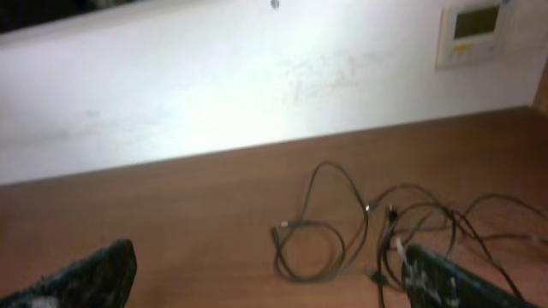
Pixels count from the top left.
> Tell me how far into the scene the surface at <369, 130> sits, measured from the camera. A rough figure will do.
Approximately 725 mm
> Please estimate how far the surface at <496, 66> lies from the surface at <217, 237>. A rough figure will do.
Approximately 726 mm
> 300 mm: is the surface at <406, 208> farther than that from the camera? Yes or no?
Yes
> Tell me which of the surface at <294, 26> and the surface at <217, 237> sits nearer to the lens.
The surface at <217, 237>
